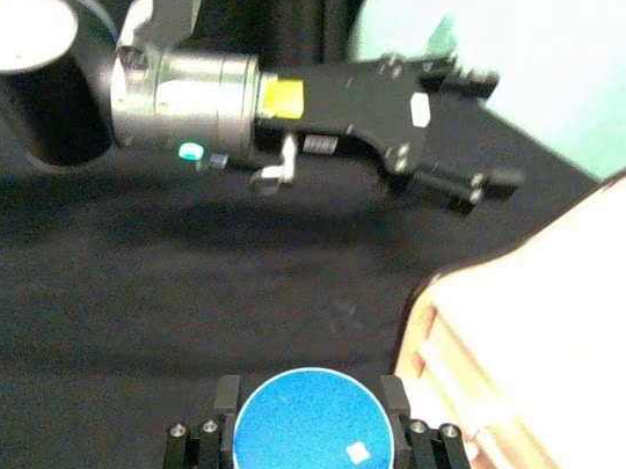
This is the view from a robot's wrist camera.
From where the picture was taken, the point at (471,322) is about 21 centimetres away.
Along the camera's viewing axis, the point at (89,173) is 45 centimetres out.
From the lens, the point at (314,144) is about 26 centimetres away.
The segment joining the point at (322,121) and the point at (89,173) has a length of 30 centimetres.
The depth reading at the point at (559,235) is 23 centimetres.
